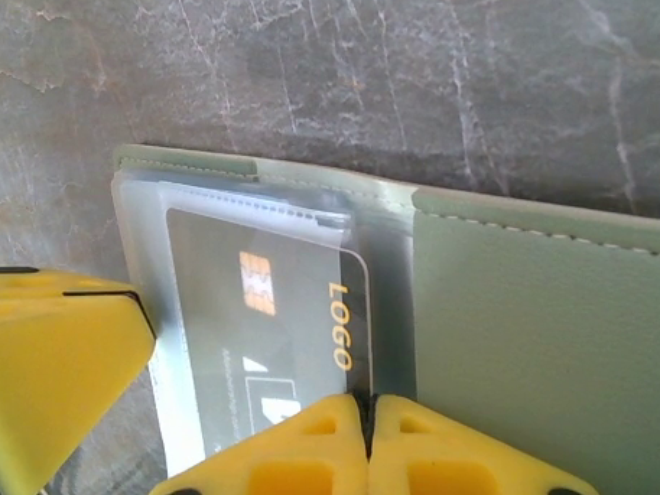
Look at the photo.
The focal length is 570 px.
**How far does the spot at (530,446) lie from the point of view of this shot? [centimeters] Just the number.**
7.5

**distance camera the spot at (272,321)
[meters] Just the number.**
0.109

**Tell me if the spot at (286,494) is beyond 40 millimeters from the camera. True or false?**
True.

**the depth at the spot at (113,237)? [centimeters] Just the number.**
18.2

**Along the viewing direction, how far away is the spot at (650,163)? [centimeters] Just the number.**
6.1

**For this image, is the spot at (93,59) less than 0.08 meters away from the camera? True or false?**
False.

